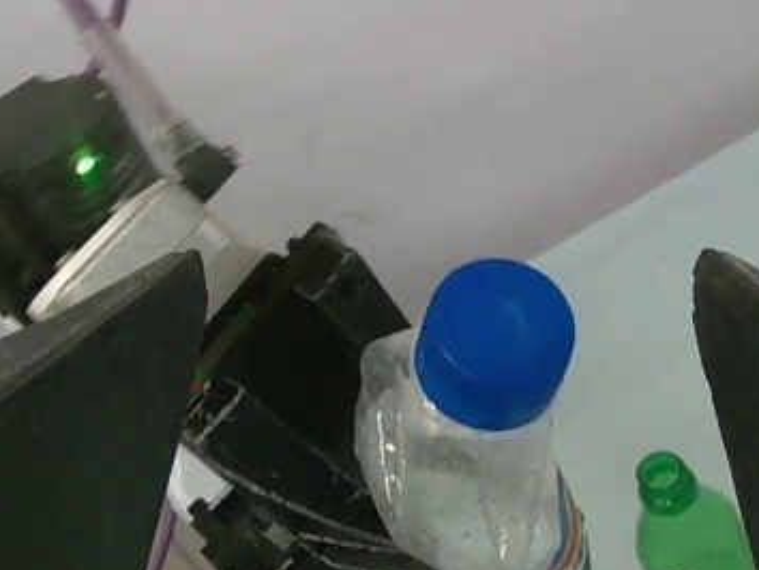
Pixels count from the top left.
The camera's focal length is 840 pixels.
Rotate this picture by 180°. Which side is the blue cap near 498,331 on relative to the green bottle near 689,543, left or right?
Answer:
Right
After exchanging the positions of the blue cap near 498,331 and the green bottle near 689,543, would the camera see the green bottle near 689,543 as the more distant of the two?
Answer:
No
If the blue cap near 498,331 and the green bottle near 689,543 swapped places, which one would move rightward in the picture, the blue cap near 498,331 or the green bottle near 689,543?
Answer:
The blue cap
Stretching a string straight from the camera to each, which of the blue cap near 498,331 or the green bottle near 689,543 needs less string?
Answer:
The blue cap
